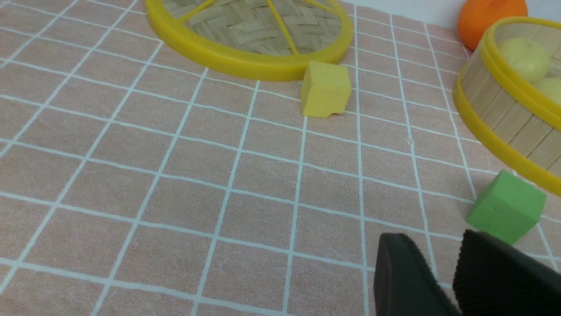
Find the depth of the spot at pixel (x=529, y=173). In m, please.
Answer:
0.347m.
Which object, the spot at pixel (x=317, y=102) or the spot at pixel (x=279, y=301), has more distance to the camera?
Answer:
The spot at pixel (x=317, y=102).
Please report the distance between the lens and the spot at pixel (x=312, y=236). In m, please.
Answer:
0.259m.
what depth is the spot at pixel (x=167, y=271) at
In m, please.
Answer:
0.220m.
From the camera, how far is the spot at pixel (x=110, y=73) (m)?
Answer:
0.325m.
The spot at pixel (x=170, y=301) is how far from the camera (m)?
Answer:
0.209m.
